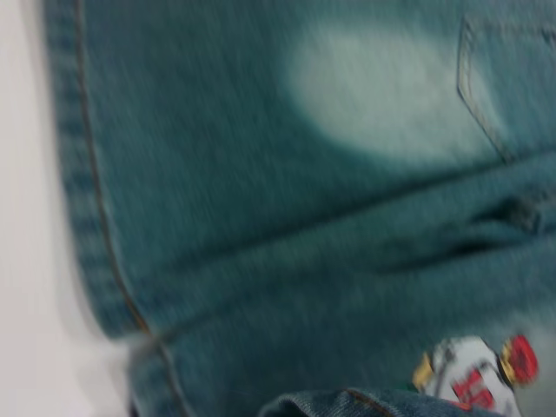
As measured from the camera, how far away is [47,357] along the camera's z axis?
0.667 feet

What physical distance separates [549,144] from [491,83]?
58 mm

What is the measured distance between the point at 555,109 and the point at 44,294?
1.160 ft

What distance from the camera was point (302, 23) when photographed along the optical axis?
31.0 cm

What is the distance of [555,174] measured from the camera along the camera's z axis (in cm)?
33.4

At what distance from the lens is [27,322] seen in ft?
0.671

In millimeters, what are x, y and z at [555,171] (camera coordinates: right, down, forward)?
(178, -25, 336)

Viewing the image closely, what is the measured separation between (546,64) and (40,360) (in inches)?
15.13

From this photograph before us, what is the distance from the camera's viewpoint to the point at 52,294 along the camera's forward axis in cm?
21.2

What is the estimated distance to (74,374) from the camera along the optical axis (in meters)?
0.205

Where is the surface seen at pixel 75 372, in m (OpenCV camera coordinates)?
(-0.076, 0.062, 0.206)

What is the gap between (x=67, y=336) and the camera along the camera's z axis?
0.685 feet

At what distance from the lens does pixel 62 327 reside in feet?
0.686

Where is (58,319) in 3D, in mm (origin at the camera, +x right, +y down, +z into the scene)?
(-84, 42, 210)

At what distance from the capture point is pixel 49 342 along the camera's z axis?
0.673ft
